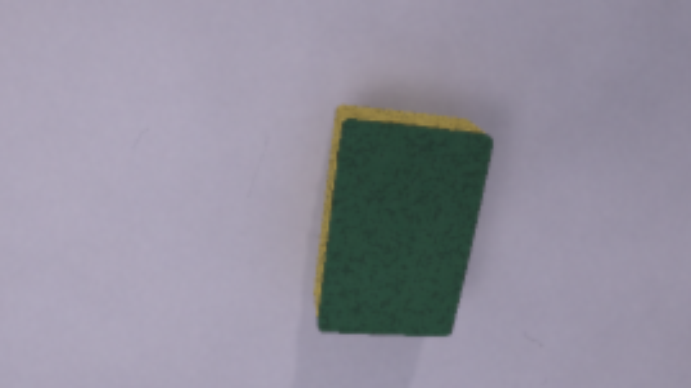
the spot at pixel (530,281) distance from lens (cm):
28.8
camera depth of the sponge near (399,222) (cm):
23.3
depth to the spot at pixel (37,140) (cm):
23.8
